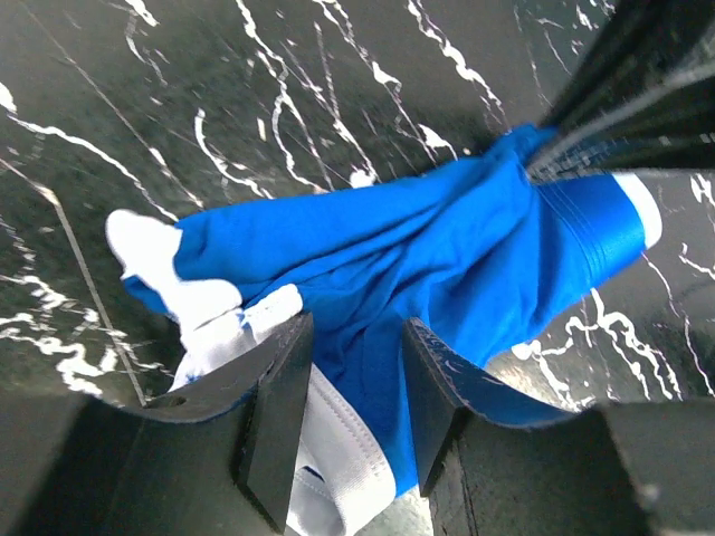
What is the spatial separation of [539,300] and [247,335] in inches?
4.74

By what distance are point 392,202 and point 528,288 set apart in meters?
0.07

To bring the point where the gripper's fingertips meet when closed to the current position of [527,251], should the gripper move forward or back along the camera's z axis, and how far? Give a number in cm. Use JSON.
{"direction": "forward", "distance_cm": 3.3}

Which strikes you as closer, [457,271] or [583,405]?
[457,271]

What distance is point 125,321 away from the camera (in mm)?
138

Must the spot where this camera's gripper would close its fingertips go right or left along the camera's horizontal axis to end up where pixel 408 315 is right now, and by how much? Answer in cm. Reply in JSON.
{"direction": "right", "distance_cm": 2.0}

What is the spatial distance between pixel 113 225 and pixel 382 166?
0.331 ft

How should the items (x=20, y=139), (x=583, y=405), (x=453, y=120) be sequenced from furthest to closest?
(x=583, y=405) > (x=453, y=120) > (x=20, y=139)

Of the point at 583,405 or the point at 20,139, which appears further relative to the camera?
the point at 583,405

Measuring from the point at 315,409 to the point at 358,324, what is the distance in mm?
33

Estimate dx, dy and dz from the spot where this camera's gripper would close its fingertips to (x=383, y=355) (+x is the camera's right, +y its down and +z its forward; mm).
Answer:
(10, 10, 2)

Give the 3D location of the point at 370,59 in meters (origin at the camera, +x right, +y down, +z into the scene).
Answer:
(0.005, -0.086, 0.176)

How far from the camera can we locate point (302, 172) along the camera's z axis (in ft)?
0.54

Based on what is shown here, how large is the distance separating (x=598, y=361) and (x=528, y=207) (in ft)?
0.35

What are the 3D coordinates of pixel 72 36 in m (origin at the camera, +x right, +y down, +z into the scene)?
(-0.088, -0.073, 0.132)

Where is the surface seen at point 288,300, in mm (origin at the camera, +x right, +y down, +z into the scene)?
(-23, 10, 144)

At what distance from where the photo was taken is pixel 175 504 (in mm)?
53

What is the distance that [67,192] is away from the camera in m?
0.13

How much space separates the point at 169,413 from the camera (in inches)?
2.54

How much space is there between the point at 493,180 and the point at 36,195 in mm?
161

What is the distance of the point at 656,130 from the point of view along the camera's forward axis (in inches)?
5.92

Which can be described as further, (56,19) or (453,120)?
(453,120)

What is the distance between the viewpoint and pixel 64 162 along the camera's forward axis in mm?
131

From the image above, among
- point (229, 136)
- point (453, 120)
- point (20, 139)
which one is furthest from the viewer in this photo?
point (453, 120)

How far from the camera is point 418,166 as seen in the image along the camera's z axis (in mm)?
186

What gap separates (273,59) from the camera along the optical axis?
0.523 feet

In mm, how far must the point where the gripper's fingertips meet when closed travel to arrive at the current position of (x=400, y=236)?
39
